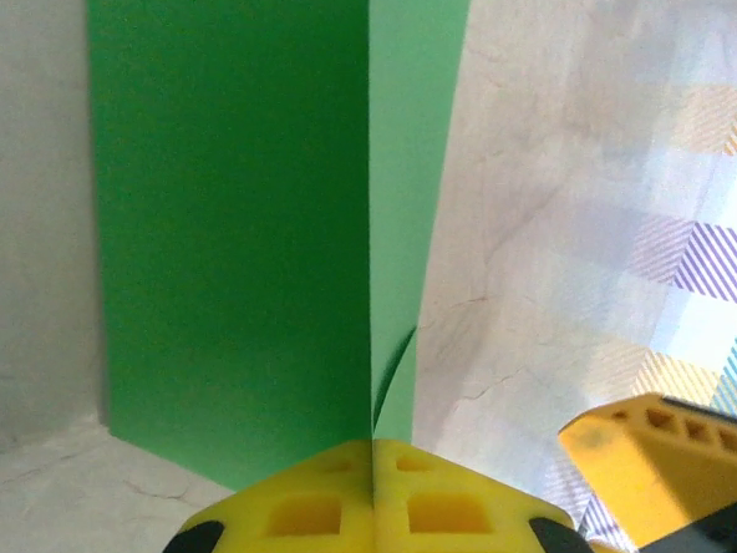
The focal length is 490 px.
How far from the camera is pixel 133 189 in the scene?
0.253 feet

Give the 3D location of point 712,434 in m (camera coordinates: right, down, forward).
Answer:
(0.117, 0.053, 0.163)

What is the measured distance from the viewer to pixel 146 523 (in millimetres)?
104

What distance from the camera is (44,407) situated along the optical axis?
81 millimetres

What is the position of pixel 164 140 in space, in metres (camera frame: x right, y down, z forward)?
(-0.031, -0.021, 0.075)

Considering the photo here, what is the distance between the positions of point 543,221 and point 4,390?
201mm

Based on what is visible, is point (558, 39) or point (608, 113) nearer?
point (558, 39)

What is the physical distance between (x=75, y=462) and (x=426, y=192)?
0.357 feet

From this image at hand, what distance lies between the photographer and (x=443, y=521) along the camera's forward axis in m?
0.072

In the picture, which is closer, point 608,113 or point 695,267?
point 608,113

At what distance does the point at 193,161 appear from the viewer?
7.8 cm

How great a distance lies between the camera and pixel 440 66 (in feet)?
0.431

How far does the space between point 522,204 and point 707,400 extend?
56.8 cm

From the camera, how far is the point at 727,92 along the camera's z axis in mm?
470

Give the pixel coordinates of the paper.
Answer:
(239,218)

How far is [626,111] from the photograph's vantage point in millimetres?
259

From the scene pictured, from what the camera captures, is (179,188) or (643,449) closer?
(179,188)

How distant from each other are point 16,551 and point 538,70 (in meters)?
0.194
